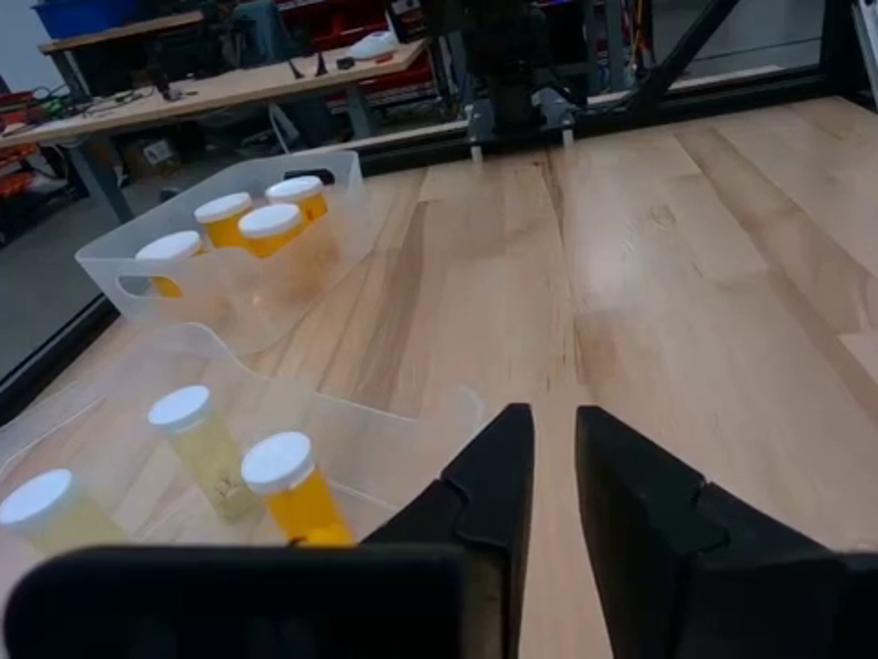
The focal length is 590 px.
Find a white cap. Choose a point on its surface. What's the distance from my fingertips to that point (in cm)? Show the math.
Where the fingertips would meet: pixel (564, 439), depth: about 11.0 cm
White cap: pixel (278, 460), depth: about 22.0 cm
Forward = object depth - fingertip depth = 22.0 - 11.0 = 11.0 cm
Right of the fingertips: about -9.6 cm
Down from the fingertips: about 2.7 cm
Distance = sqrt(forward^2 + right^2 + down^2) = sqrt(11.0^2 + (-9.6)^2 + 2.7^2) = 14.8 cm
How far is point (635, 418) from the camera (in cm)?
30.0
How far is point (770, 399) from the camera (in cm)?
29.4
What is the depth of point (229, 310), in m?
0.421
